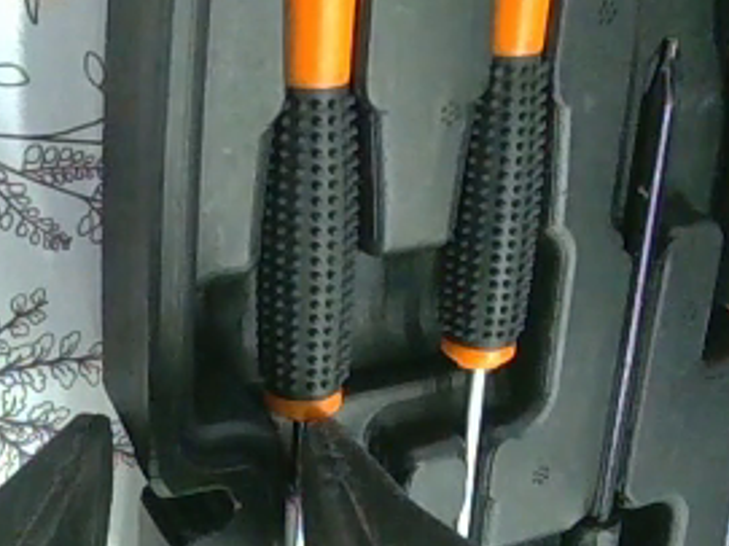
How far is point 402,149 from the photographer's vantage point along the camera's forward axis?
13.1 cm

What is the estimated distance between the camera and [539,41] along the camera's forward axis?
13.6 centimetres

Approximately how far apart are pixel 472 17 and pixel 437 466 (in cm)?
6.1

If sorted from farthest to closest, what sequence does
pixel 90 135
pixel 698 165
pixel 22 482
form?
1. pixel 698 165
2. pixel 90 135
3. pixel 22 482

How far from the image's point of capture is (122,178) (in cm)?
12.4

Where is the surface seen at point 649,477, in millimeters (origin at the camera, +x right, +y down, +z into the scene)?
(46, 34, 177)

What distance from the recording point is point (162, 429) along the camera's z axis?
125 mm

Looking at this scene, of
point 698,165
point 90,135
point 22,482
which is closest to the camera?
point 22,482

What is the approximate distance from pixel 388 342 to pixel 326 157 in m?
0.03

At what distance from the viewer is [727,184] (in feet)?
0.54

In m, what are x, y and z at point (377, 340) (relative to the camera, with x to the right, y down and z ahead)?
(0.002, 0.009, 0.146)

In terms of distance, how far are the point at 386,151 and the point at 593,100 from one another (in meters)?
0.03

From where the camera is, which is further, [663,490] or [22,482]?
[663,490]

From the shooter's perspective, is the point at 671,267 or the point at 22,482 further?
the point at 671,267

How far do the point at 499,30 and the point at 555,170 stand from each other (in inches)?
0.91

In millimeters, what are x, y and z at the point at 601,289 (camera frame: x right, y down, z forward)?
(34, 2, 158)

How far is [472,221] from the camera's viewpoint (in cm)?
14.2

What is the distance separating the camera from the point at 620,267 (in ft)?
0.52

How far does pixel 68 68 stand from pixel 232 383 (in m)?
0.05

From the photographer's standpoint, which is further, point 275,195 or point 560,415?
point 560,415

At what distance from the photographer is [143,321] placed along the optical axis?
0.398 feet

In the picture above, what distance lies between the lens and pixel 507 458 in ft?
0.52
